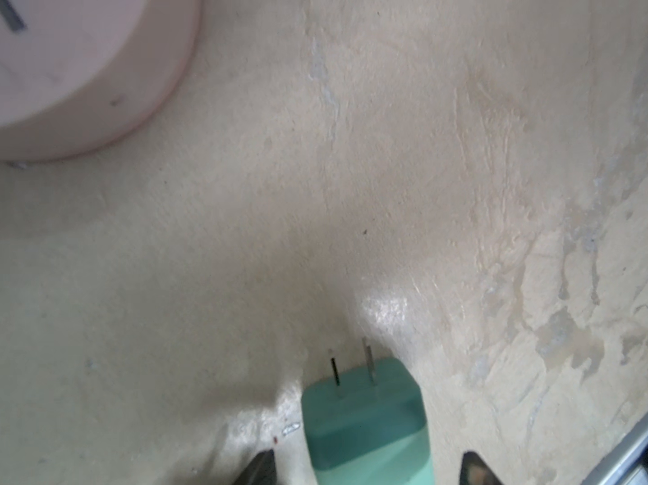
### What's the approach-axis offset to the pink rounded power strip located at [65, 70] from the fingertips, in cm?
1.1

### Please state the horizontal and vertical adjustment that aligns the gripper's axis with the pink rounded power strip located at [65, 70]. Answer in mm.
61 left, then 93 up

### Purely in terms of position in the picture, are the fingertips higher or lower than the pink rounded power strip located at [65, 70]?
lower

